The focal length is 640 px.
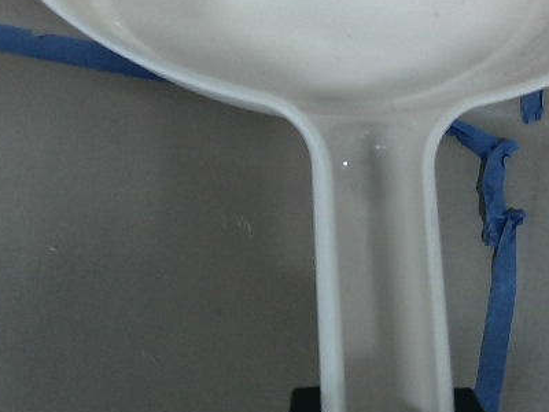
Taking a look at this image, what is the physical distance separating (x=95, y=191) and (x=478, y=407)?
0.15 meters

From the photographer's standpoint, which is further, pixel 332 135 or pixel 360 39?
pixel 360 39

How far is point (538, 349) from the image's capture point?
23.2 cm

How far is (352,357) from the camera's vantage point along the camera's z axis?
14.0cm

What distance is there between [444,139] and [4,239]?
6.39 inches

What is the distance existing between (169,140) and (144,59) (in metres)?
0.07

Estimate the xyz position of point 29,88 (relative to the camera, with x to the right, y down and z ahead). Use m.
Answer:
(-0.087, -0.042, 0.236)

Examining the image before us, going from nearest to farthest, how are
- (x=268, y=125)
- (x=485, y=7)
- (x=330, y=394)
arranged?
(x=330, y=394) → (x=485, y=7) → (x=268, y=125)

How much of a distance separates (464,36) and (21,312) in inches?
7.15

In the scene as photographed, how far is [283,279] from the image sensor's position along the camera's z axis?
0.763 feet

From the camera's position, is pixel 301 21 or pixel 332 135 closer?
pixel 332 135

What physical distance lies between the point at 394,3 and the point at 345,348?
130mm

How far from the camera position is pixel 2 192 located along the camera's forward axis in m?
0.23

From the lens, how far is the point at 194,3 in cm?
21.5

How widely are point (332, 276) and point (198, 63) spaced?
3.80 inches

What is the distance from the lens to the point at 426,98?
0.21 meters

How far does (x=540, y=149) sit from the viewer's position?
0.23 meters

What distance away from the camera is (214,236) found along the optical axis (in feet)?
0.77

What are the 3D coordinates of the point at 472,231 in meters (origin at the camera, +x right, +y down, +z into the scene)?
(0.075, 0.010, 0.234)

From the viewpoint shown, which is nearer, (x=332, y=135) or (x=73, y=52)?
(x=332, y=135)

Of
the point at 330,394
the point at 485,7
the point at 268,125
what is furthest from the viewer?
the point at 268,125

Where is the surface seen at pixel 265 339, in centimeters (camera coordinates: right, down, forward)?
(-0.3, 4.8, 23.2)

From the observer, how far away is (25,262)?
0.23 m
